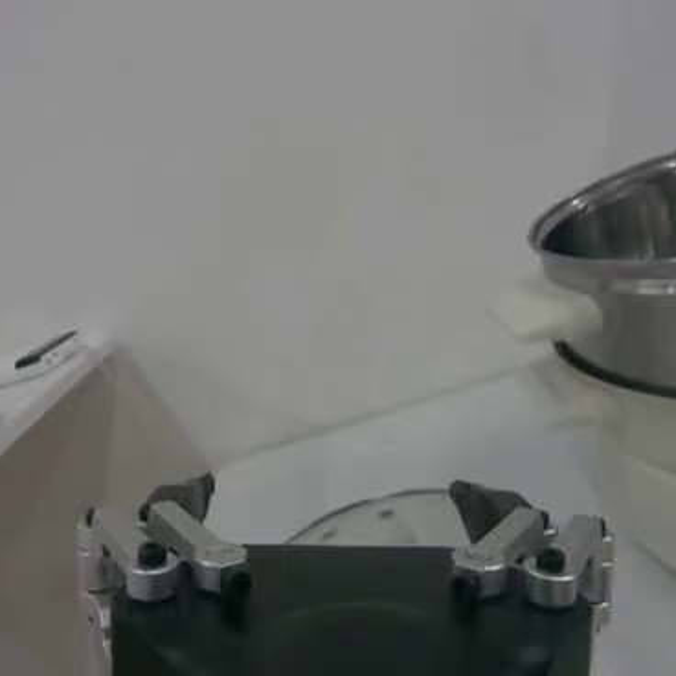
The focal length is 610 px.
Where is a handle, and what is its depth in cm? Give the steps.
Position in the image: (542, 311)
Opposite edges: (491, 313), (595, 303)
Size in the image = √((595 - 491)² + (313 - 303)²) = 104 px
Actual size ≈ 6.3 cm
Depth = focal length × actual size / size in the image = 610 × 6.3 / 104 = 37.0 cm
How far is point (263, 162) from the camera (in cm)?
66.3
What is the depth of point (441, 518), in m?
0.520
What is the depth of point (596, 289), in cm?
32.2
